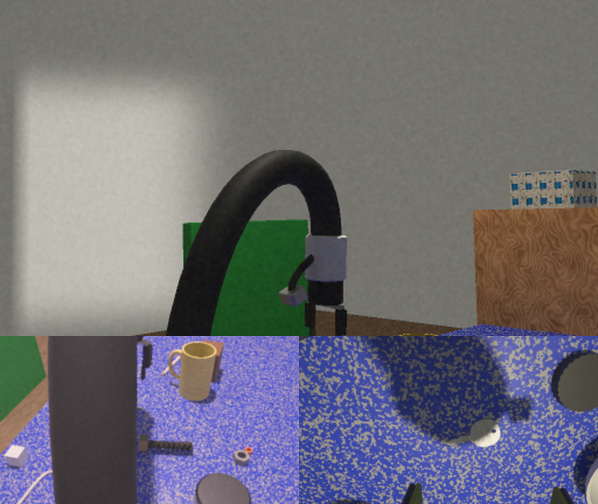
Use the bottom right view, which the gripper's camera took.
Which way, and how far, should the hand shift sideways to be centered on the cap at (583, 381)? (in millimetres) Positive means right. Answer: +77
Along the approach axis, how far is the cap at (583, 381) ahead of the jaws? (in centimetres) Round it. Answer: 8
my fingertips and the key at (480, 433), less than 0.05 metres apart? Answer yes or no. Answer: no
